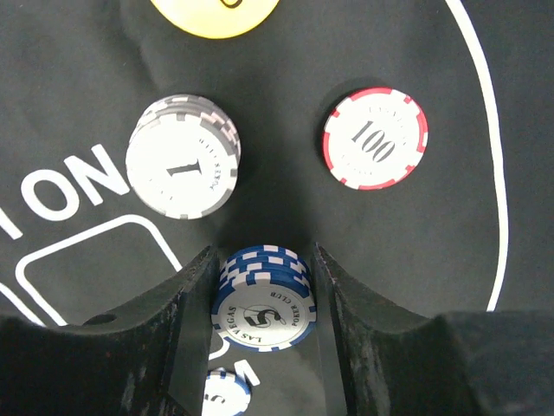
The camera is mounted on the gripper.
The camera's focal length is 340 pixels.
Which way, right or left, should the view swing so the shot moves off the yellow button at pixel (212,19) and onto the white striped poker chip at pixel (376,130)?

right

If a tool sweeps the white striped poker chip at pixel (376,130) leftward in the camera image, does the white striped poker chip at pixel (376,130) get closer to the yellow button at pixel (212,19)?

yes

